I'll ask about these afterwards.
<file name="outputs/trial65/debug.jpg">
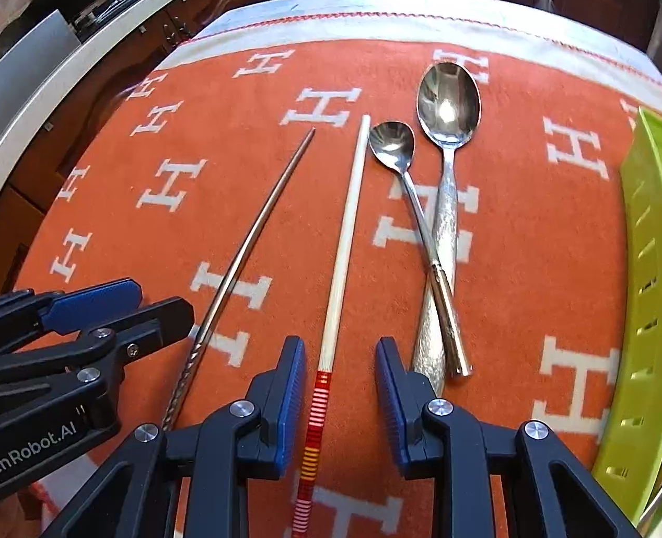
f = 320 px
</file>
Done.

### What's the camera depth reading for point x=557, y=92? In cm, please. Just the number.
17

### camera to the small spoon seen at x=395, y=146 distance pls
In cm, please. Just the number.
17

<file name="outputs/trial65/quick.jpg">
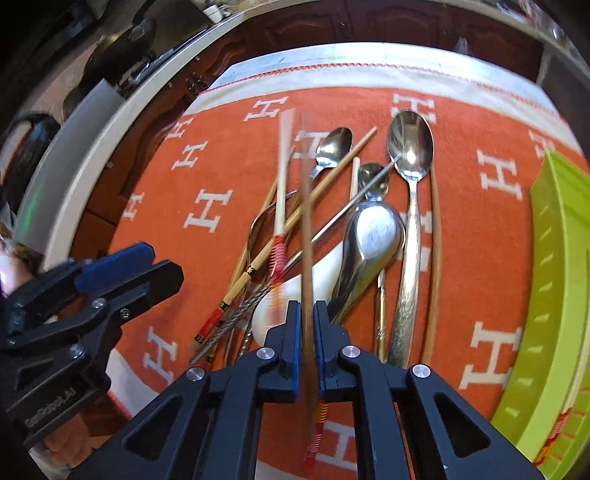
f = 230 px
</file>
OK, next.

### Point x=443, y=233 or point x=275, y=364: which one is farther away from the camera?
point x=443, y=233

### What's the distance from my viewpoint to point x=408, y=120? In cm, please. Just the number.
15

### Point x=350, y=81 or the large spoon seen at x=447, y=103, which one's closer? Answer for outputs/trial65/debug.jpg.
large spoon seen at x=447, y=103

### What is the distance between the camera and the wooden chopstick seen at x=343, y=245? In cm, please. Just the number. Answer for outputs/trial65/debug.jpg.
15

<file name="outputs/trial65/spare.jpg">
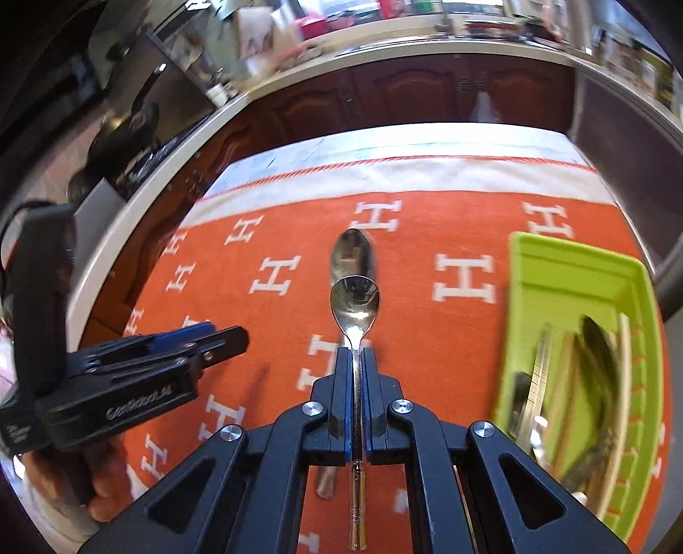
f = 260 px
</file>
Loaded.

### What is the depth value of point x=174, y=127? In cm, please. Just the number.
69

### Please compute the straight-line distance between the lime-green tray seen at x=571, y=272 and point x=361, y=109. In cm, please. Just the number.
82

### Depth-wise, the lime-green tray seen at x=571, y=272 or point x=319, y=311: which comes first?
lime-green tray seen at x=571, y=272

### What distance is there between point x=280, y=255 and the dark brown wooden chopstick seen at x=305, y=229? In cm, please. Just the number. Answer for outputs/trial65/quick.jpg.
2

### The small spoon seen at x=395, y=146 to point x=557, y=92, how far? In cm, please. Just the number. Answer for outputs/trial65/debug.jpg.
15

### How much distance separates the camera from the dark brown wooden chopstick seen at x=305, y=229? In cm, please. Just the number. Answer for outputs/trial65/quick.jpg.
14

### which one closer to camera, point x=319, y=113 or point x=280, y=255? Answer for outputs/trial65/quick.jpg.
point x=280, y=255

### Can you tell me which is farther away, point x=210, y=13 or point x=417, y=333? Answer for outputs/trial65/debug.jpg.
point x=210, y=13

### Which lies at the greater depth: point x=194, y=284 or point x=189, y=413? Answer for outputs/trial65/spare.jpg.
point x=194, y=284

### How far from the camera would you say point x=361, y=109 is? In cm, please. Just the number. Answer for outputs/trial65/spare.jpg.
71

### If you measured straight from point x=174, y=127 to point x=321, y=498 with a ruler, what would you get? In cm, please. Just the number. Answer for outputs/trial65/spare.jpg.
117

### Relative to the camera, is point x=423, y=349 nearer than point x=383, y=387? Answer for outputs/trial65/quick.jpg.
No

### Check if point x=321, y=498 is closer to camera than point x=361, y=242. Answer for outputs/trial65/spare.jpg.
Yes

